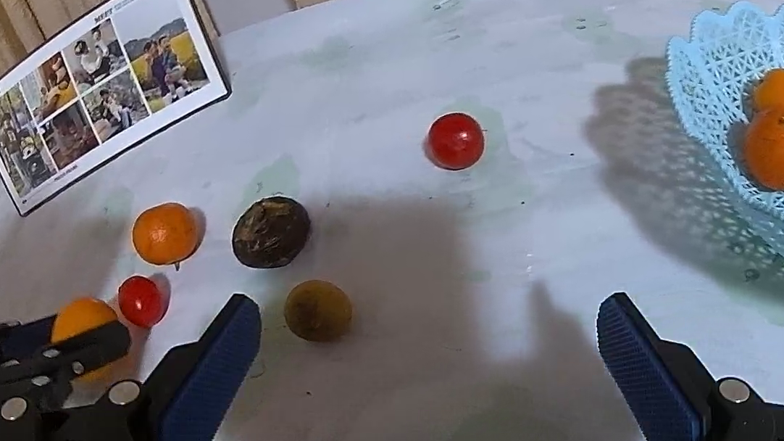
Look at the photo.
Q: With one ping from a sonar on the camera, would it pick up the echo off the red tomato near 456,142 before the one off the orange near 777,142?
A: no
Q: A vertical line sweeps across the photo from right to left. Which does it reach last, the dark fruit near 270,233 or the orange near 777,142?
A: the dark fruit
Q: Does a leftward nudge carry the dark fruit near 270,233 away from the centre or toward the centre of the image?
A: away from the centre
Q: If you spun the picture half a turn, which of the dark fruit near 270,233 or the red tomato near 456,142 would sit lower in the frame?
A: the red tomato
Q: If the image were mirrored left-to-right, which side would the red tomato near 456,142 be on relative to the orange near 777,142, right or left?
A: right
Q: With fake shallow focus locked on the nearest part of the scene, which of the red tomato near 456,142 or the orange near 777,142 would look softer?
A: the red tomato
